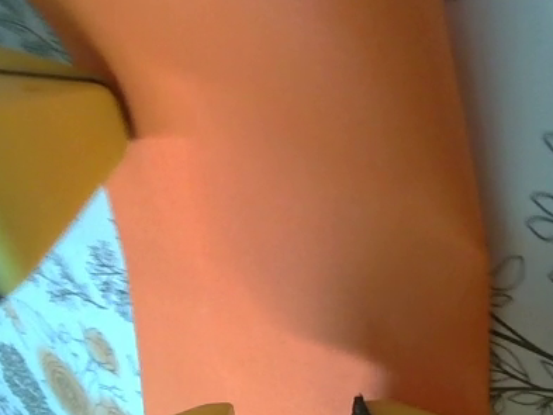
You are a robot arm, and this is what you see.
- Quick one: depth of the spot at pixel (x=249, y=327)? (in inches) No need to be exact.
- 4 inches
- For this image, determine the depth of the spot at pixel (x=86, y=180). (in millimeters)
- 104 millimeters
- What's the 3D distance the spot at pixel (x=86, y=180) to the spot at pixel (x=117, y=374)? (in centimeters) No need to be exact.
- 10 centimeters
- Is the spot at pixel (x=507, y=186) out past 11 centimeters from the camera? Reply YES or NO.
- NO
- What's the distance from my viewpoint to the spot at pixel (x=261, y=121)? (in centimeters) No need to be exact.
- 8 centimeters
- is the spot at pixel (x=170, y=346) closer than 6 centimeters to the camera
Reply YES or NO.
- NO
